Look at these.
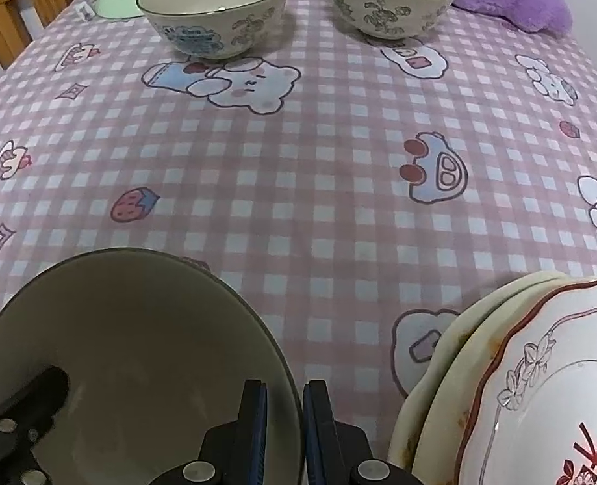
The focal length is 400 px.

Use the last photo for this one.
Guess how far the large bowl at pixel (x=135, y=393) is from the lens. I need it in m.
roughly 0.144 m
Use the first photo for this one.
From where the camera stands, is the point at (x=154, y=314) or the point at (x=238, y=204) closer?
the point at (x=154, y=314)
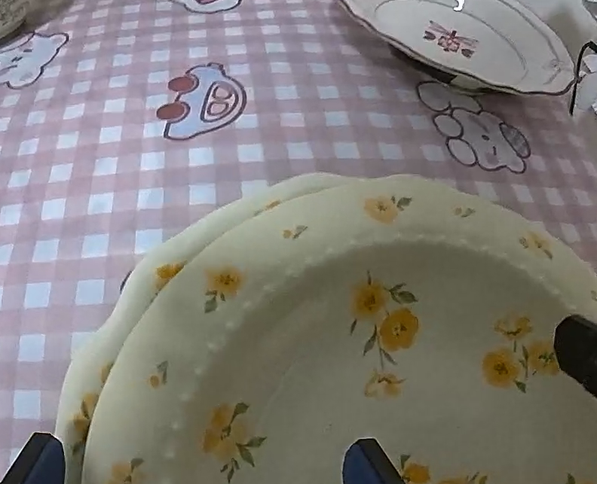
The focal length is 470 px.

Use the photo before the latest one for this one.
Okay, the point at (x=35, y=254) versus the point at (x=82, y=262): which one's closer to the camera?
the point at (x=82, y=262)
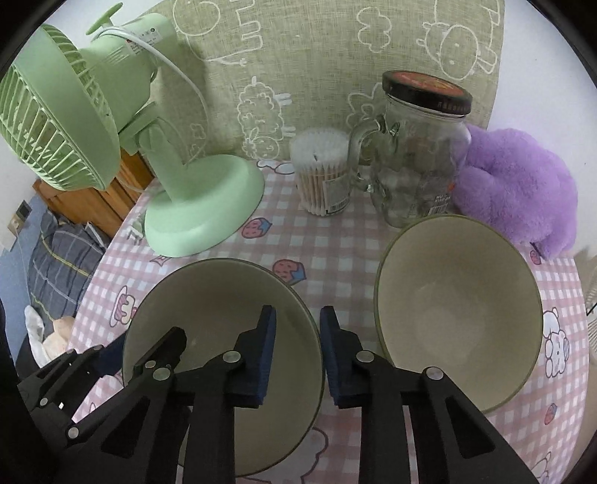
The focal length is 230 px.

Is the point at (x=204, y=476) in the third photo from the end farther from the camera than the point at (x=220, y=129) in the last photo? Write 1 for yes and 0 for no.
0
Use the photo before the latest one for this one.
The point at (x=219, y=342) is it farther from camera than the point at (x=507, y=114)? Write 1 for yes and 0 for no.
0
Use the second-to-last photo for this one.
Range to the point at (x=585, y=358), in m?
roughly 0.119 m
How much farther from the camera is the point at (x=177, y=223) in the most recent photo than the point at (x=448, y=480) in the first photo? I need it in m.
0.116 m
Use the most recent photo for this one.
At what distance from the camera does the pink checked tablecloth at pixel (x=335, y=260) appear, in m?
roughly 0.203 m
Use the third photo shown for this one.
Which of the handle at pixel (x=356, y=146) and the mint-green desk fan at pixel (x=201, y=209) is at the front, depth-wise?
the handle
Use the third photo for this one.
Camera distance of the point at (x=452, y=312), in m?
roughly 0.140 m
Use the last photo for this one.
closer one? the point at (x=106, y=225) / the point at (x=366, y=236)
the point at (x=366, y=236)
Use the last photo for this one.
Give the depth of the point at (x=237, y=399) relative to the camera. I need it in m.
roughly 0.063 m
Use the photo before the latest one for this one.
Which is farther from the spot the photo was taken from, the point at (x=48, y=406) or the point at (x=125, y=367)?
the point at (x=48, y=406)
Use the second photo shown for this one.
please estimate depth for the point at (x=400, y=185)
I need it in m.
roughly 0.161 m
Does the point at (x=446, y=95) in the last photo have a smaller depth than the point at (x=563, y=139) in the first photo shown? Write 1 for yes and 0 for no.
1
